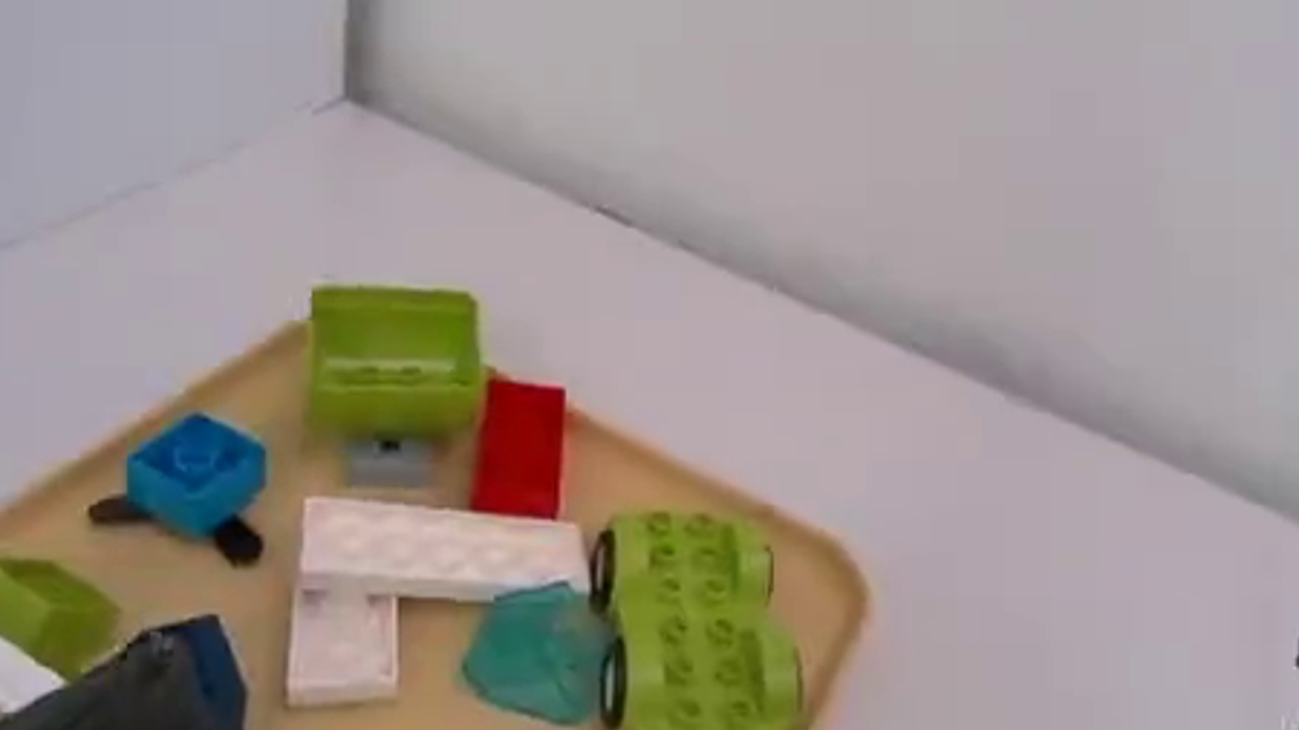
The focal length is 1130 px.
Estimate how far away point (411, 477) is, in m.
0.428
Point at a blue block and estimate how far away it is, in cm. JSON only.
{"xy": [197, 474], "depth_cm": 37.8}
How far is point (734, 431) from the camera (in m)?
0.505
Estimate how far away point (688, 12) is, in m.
0.592
